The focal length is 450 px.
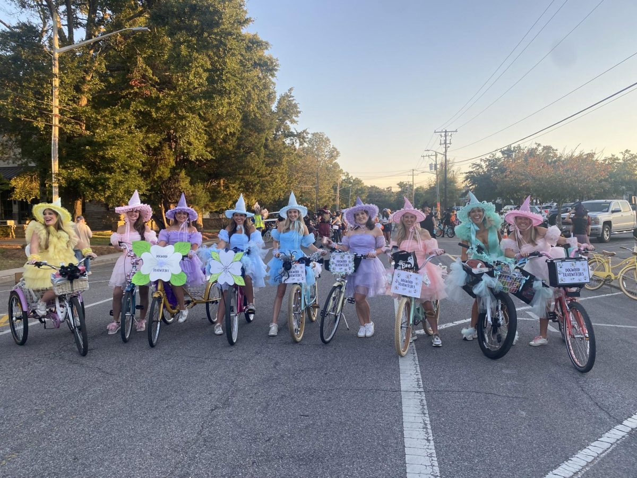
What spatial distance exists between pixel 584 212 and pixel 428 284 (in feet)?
34.2

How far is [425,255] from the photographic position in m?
5.90

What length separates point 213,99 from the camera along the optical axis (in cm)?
1928

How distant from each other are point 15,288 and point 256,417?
4.03 meters

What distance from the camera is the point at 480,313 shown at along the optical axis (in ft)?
17.5

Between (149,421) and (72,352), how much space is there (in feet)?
8.14

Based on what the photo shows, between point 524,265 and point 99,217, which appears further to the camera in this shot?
point 99,217

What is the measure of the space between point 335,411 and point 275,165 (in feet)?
111

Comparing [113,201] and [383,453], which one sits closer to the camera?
[383,453]

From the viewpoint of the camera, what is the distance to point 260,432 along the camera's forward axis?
3.51 meters

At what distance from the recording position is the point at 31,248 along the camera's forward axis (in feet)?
18.6

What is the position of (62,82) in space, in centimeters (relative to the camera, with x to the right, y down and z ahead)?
(-942, -576, 1658)

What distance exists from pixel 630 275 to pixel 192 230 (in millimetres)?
9049

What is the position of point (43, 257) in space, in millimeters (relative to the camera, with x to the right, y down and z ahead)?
(-3472, 231, 5684)

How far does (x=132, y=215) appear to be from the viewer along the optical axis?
6594 millimetres

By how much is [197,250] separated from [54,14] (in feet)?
46.6

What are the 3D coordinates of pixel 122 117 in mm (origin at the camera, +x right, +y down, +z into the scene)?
(-7884, -4910, 18125)

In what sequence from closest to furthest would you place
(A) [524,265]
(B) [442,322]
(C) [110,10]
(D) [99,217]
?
(A) [524,265]
(B) [442,322]
(C) [110,10]
(D) [99,217]

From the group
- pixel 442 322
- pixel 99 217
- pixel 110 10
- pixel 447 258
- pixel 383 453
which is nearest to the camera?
pixel 383 453

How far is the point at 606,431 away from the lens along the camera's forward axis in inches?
139

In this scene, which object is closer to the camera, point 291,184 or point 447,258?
point 447,258

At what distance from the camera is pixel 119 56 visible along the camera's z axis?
1878cm

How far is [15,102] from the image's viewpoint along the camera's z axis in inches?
636
